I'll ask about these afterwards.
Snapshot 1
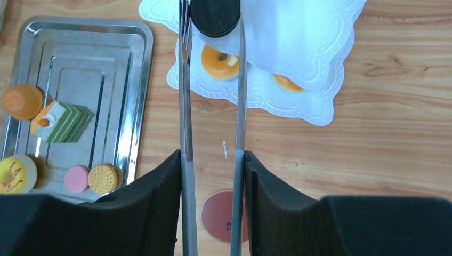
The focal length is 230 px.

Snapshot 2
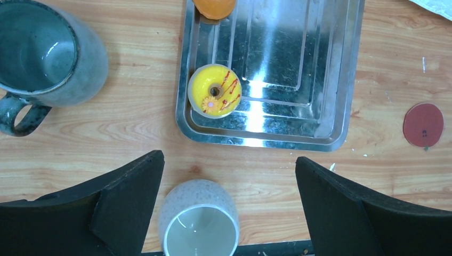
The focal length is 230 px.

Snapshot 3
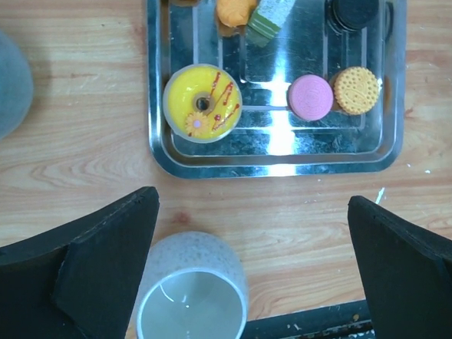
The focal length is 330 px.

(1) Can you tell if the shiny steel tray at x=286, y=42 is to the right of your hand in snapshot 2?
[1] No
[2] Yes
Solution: 2
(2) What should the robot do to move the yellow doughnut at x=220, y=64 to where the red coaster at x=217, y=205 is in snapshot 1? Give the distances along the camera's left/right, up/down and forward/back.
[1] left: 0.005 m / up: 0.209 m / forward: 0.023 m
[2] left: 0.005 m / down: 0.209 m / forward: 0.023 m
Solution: 2
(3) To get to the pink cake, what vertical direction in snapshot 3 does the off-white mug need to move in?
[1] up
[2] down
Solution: 1
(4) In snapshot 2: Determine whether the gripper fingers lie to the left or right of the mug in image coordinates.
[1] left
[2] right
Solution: 2
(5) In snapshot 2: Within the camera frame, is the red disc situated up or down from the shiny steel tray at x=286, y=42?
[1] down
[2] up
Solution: 1
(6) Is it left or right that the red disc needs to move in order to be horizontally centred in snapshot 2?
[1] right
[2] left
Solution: 2
